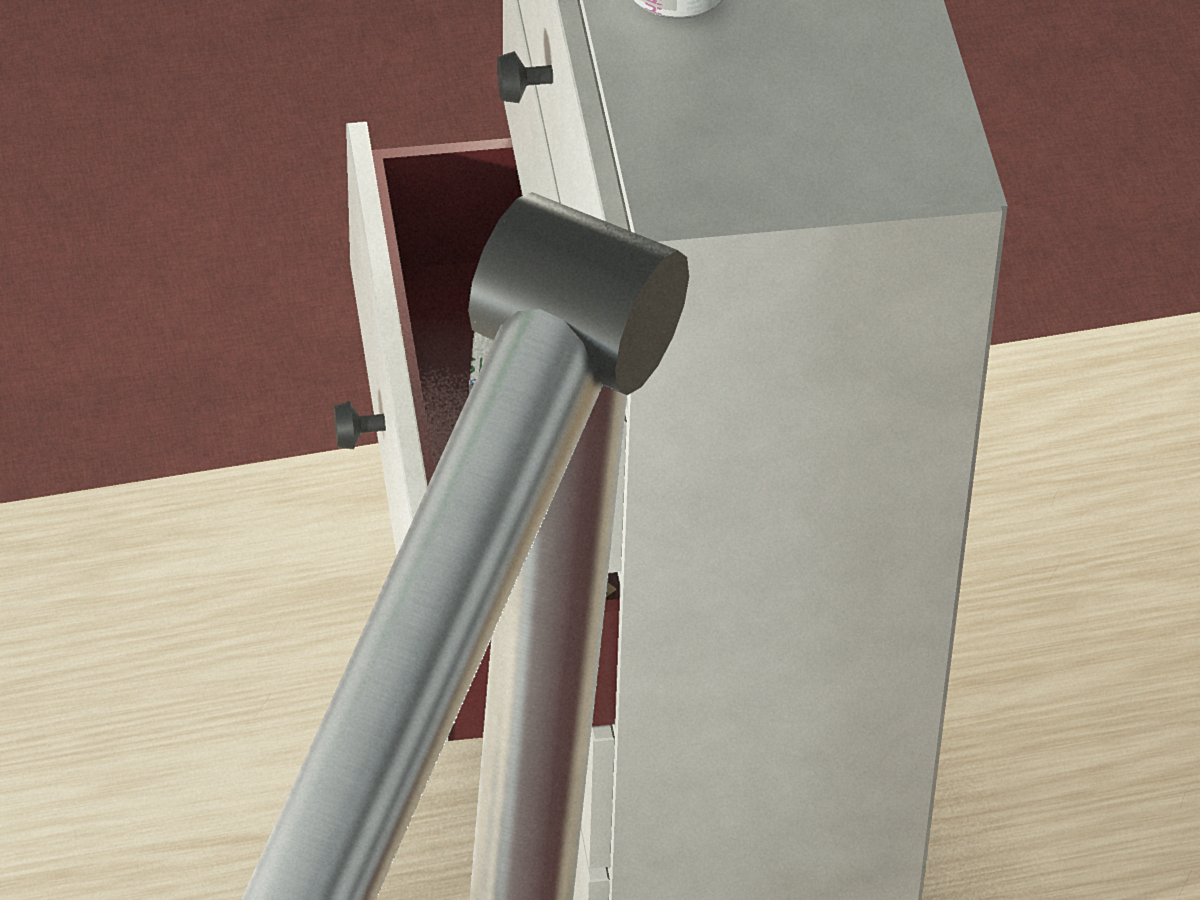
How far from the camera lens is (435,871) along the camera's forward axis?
8.676 feet

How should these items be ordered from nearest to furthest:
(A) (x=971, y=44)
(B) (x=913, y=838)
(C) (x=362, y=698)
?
(C) (x=362, y=698)
(B) (x=913, y=838)
(A) (x=971, y=44)

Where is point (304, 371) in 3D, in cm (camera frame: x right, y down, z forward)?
(-27.3, -7.2, 398.8)

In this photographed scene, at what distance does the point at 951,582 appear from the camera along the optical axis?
2322 millimetres

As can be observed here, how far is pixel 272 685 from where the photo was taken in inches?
108.01

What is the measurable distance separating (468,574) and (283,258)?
2213 mm

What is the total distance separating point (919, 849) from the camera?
249.0cm

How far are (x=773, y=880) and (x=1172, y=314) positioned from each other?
1.68 metres

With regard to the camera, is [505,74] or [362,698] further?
[505,74]

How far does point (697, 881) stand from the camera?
2481mm

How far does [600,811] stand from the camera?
8.003 feet

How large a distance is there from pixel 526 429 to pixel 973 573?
37.15 inches

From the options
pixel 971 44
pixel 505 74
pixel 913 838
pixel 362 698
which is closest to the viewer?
pixel 362 698

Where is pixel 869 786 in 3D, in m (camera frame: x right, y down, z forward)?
(0.152, 0.190, 2.440)

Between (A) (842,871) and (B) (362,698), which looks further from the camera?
(A) (842,871)

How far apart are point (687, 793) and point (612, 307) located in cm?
55.5

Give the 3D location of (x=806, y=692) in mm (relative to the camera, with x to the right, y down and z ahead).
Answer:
(113, 133, 2371)

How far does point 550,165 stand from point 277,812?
533 mm

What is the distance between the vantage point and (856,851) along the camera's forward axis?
2482 millimetres

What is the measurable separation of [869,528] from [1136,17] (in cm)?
216.5

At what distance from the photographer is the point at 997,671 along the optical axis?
2.76 metres

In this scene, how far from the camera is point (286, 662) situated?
2.76 m
